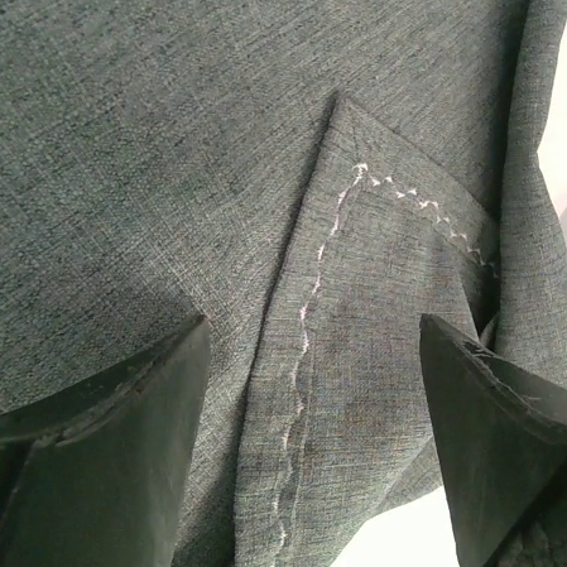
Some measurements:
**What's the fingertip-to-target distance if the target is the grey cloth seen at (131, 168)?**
About 6.7 centimeters

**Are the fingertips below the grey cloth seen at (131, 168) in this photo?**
Yes

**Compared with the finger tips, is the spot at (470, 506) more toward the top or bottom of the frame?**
Bottom

